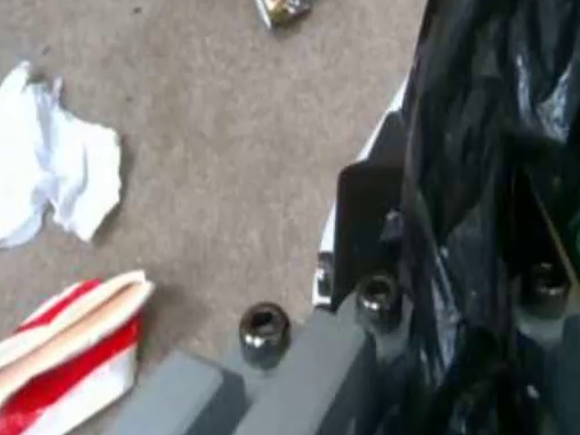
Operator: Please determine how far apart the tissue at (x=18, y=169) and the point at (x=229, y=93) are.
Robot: 169 mm.
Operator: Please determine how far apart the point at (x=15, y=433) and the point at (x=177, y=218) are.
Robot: 146 mm.
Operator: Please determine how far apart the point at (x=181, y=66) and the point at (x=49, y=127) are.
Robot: 112 mm.
